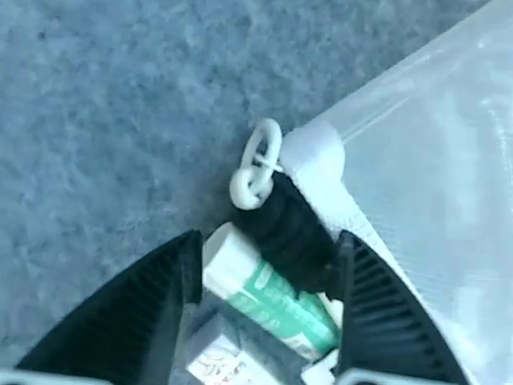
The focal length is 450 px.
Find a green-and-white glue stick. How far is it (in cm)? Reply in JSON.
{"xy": [238, 274], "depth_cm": 13.0}
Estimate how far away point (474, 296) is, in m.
0.157
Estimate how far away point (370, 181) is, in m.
0.146
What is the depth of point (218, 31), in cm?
13.5
